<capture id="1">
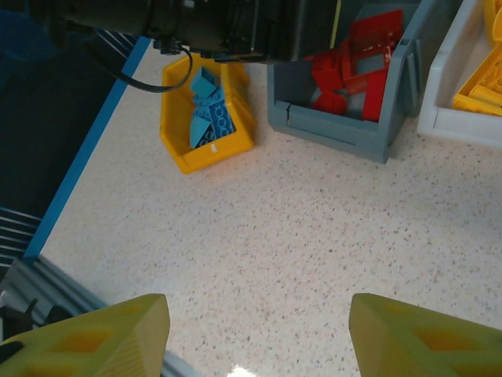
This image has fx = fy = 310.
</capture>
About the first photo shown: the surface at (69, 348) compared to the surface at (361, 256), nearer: surface at (69, 348)
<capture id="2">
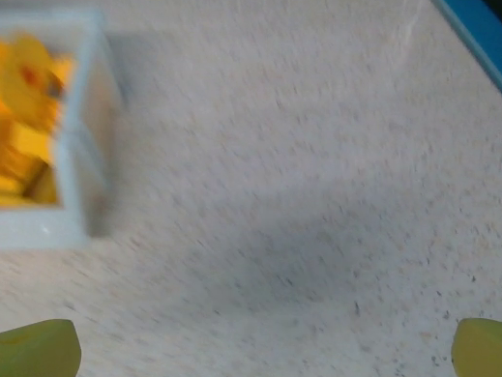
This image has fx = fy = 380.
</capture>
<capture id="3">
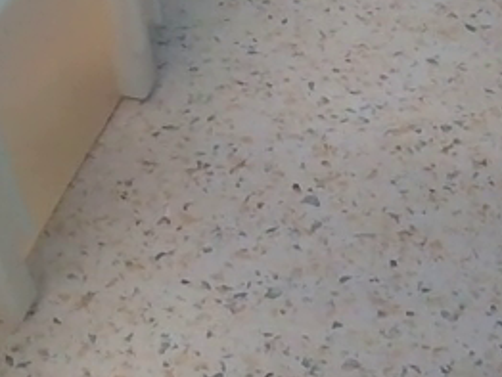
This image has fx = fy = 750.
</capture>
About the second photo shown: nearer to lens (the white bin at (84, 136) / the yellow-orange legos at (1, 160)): white bin
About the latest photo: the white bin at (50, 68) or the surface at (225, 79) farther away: surface at (225, 79)
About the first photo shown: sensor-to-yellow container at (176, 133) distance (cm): 46.7
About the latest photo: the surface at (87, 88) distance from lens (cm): 22.1
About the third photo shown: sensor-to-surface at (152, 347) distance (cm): 18.9
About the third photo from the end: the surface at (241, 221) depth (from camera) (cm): 41.9
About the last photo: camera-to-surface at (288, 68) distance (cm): 26.7
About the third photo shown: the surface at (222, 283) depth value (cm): 20.2
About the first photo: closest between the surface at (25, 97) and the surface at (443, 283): surface at (443, 283)
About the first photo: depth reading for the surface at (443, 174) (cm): 32.0
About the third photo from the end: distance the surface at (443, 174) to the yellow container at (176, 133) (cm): 34.9
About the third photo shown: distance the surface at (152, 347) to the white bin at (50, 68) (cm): 7.4
